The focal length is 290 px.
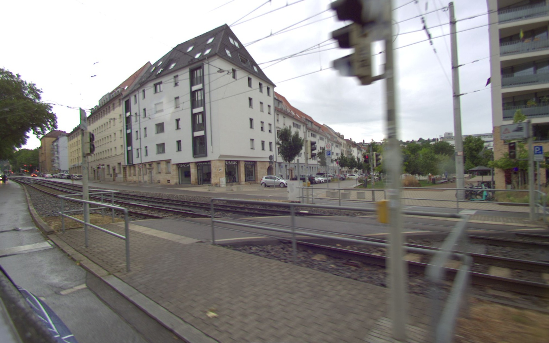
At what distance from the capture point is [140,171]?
49.2m

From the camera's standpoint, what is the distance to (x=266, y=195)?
2558 cm

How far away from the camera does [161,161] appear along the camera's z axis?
143 ft

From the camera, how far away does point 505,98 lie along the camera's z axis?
27.7 meters

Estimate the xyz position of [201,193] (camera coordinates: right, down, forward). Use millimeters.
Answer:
(-7237, 2375, 30066)

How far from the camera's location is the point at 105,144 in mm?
63562

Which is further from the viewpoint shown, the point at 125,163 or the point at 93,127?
the point at 93,127

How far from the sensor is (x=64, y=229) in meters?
7.78

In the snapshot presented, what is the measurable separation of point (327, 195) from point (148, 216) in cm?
1313

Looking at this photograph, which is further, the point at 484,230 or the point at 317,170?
the point at 317,170

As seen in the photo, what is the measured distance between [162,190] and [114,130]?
31308 millimetres

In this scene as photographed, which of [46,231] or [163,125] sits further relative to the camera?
[163,125]

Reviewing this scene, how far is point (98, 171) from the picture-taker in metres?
59.2

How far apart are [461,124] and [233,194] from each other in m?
19.4

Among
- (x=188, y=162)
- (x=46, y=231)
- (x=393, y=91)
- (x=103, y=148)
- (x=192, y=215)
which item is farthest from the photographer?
(x=103, y=148)

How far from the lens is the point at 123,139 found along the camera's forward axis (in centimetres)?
5544

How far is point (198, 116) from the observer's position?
38.8m

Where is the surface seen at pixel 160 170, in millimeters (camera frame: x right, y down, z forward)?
(-17030, 34, 44285)

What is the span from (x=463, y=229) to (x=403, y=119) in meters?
7.39

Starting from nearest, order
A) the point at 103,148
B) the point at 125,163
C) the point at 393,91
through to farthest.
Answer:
the point at 393,91
the point at 125,163
the point at 103,148

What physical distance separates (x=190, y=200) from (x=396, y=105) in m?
18.5

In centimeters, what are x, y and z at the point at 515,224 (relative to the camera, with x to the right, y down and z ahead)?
(750, 160, 874)

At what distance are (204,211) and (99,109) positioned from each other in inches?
2893
